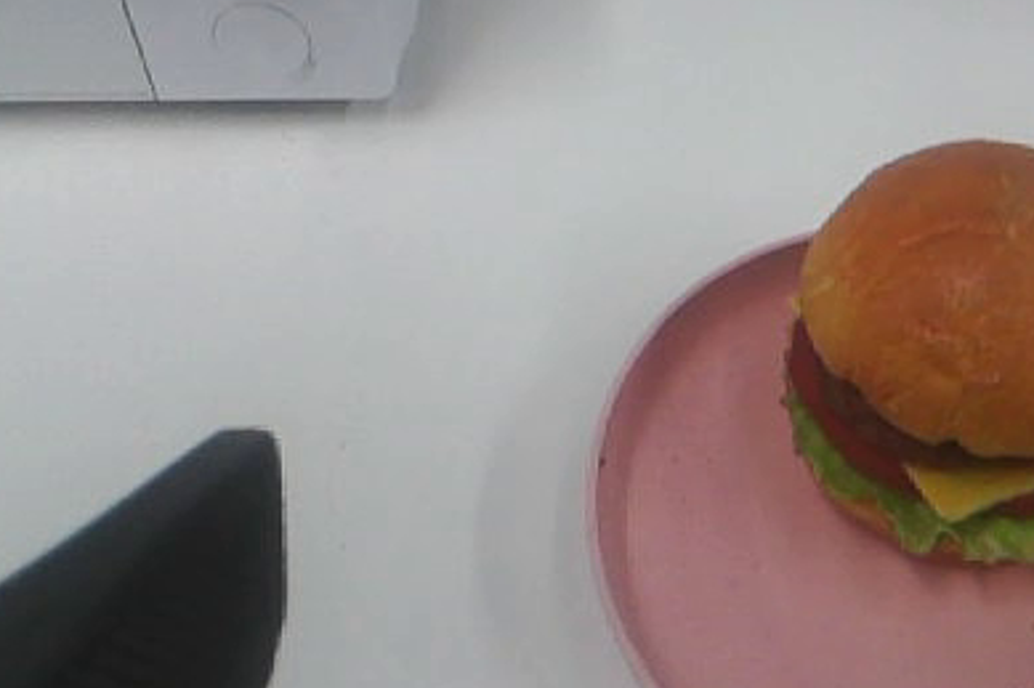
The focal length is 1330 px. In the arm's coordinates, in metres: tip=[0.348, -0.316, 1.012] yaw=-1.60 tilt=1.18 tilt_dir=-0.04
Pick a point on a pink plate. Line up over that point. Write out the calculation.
Pink plate: at (711, 633)
Where the gripper would land: below the image
Offset right in the image ~ 0.020 m
Offset up in the image ~ 0.122 m
Image right, in the arm's axes = (cos(yaw), sin(yaw)) = (cos(-1.60), sin(-1.60)) = (-0.029, -1.000)
Image up, in the arm's axes = (-sin(yaw), cos(yaw)) = (1.000, -0.029)
Move = offset right * image right + offset up * image up = 0.020 * (-0.029, -1.000) + 0.122 * (1.000, -0.029) = (0.121, -0.024) m
New position = tip + move = (0.348, -0.316) + (0.121, -0.024) = (0.469, -0.340) m
Distance to move = sqrt(0.121**2 + (-0.024)**2) = 0.123 m
Lined up before moving (within 0.02 m)? 0.123 >= 0.02, so no
